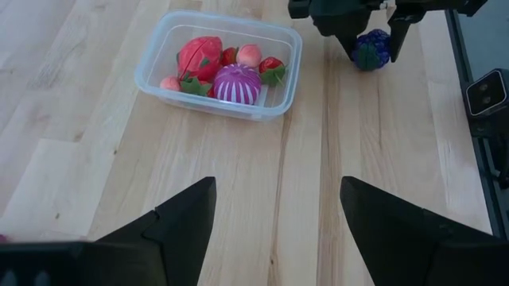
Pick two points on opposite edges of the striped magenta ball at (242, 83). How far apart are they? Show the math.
Real span ≈ 5.2 cm
Endpoints: (215, 79), (260, 87)
Span in pixels = √((260 - 215)² + (87 - 79)²) = 46 px
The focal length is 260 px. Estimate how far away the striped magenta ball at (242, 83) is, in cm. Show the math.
Distance = focal length · real span / span in pixels = 260 · 5.2 / 46 = 29.4 cm
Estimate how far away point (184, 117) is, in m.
0.314
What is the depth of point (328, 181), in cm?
28.7
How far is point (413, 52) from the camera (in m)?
0.364
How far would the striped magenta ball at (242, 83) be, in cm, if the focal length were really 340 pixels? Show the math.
Distance = focal length · real span / span in pixels = 340 · 5.2 / 46 = 38.4 cm
